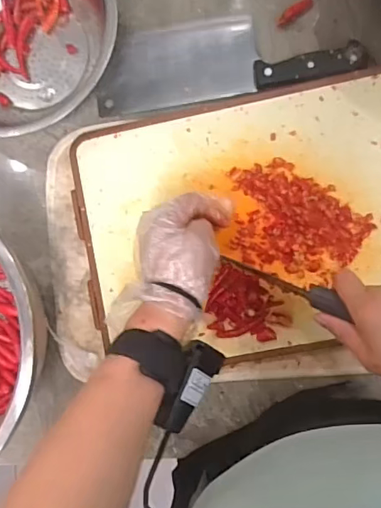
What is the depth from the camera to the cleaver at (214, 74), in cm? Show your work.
Edge pixels: (95, 96), (360, 43)
Real span across the line of sight ≈ 27.9 cm
Span in pixels = sqrt((360 - 95)^2 + (96 - 43)^2) = 270 px
Focal length ≈ 500 px
Distance = focal length * real span / span in pixels = 500 * 27.9 / 270 = 51.7 cm
